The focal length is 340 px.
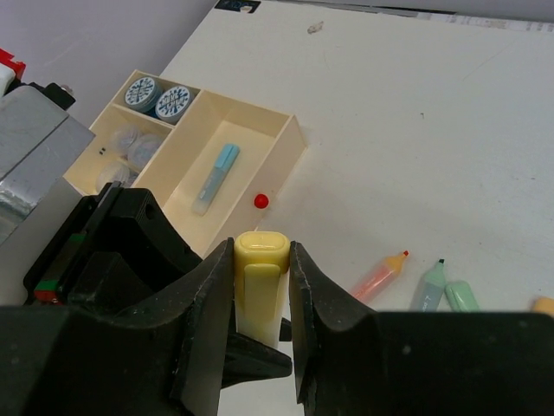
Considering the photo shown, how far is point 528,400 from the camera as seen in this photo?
0.096 feet

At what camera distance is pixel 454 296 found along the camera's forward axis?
1.128 feet

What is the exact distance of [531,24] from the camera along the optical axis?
1.516 ft

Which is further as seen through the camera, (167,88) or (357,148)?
(167,88)

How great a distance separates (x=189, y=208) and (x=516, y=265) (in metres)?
0.420

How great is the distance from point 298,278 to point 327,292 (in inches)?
0.58

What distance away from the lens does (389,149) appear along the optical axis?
0.448 meters

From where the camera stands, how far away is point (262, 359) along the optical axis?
171 millimetres

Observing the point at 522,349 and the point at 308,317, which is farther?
the point at 308,317

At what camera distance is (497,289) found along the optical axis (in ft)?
1.132

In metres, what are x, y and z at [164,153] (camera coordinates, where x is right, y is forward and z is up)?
(-0.163, 0.488, 0.086)

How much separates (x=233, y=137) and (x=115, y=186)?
0.390m

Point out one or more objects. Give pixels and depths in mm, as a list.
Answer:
- blue stick (216, 178): 503 mm

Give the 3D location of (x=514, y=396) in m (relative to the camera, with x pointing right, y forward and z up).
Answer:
(0.021, 0.029, -0.016)

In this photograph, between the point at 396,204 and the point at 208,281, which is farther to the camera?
the point at 396,204

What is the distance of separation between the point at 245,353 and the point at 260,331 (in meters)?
0.017

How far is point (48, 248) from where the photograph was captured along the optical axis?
129mm

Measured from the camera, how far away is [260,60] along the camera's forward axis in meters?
0.599
